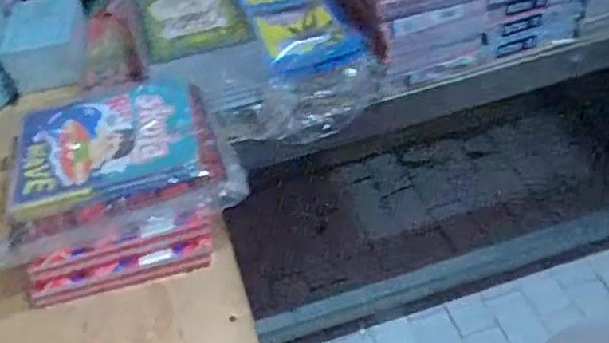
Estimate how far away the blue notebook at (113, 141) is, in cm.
73.6
